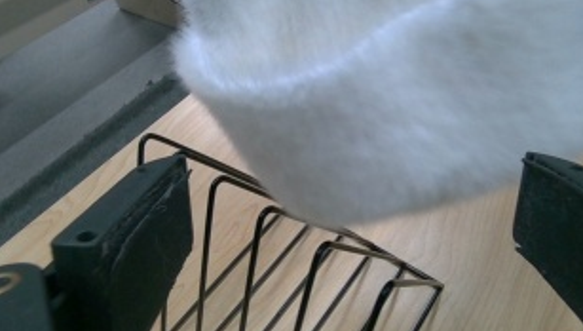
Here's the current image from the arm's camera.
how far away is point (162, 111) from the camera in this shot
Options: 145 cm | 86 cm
145 cm
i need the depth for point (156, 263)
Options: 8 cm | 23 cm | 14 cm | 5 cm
8 cm
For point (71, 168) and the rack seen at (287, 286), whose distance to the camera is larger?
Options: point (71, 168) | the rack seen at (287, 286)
point (71, 168)
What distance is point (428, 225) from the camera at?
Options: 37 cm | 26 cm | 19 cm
37 cm
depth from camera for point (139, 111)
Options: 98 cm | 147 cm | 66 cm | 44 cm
147 cm
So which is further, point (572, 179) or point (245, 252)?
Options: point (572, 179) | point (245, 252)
point (245, 252)
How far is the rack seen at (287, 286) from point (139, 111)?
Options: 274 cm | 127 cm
127 cm
